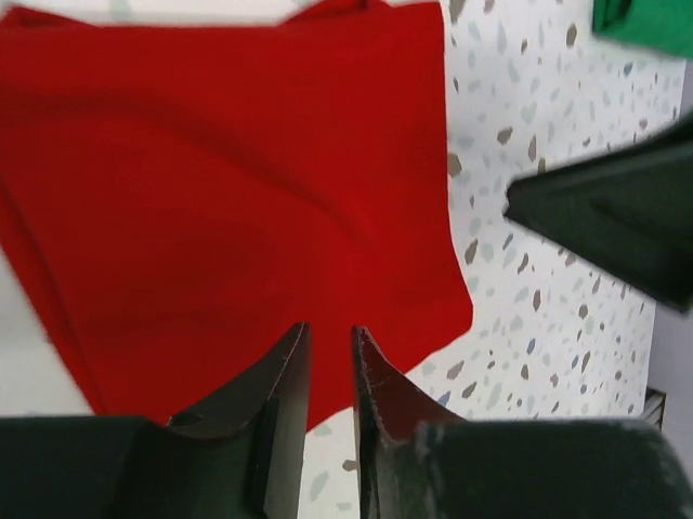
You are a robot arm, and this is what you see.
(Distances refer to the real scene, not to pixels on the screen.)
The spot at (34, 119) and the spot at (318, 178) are 11.3 centimetres apart.
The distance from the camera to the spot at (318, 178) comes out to 20.7 centimetres.
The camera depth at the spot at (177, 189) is 17.4 centimetres.
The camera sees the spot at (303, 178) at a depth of 20.3 centimetres.
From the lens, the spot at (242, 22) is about 19.5 centimetres away.
